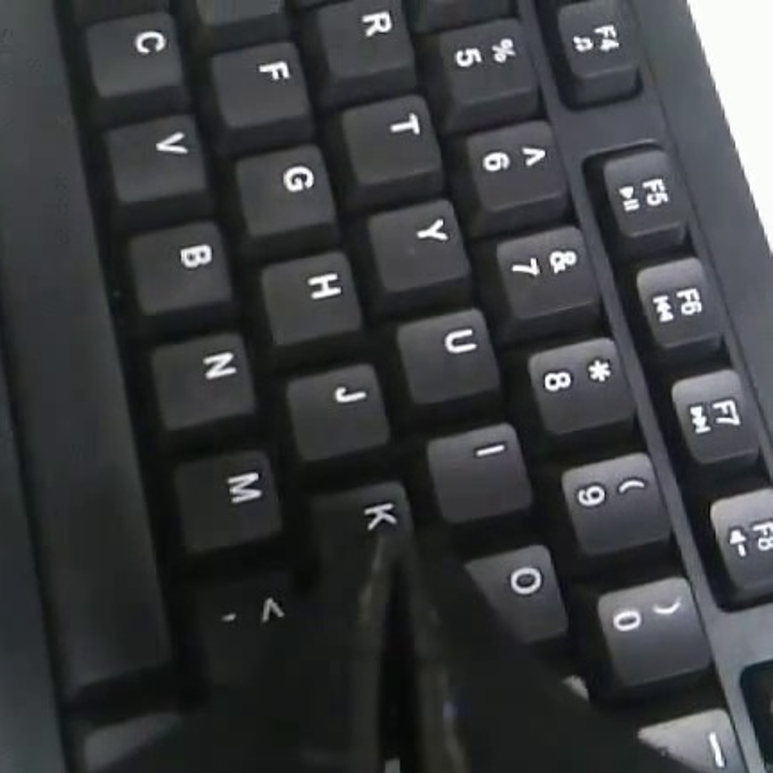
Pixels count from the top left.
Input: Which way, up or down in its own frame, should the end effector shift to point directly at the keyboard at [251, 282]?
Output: up
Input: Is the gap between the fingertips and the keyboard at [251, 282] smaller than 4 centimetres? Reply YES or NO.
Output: NO
